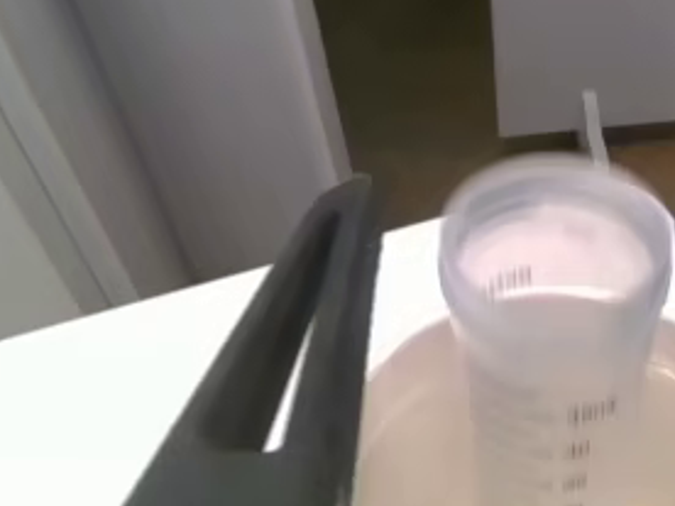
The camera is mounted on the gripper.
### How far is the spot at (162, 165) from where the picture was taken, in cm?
110.5

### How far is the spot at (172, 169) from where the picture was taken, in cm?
110.3

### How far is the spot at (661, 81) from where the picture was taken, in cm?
127.1

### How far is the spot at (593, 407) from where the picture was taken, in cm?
11.8

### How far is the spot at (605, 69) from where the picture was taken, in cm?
126.5

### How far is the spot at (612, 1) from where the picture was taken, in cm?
118.6

